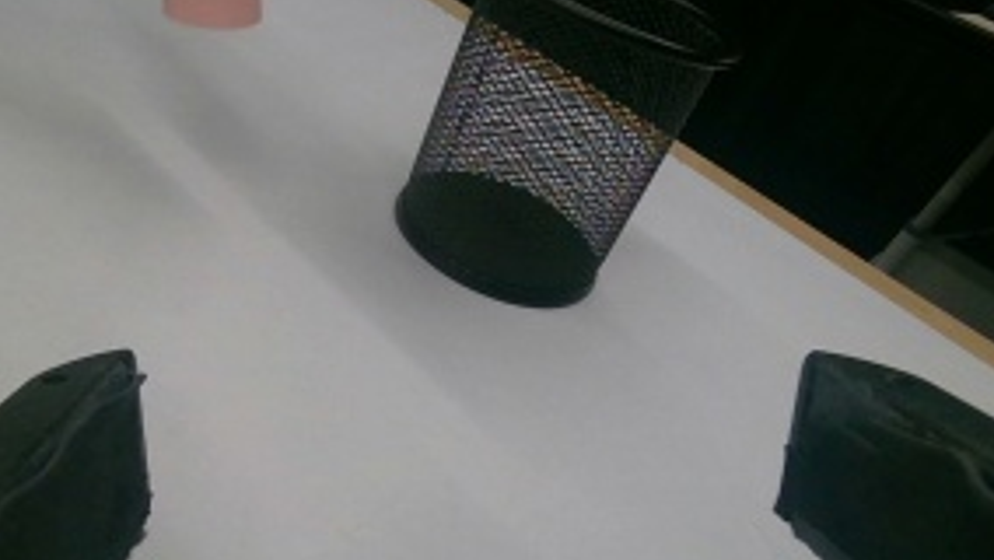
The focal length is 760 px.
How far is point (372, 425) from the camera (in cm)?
20.3
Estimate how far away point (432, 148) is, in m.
0.270
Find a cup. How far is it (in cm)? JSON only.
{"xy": [593, 54], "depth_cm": 22.1}
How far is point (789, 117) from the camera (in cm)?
180.3
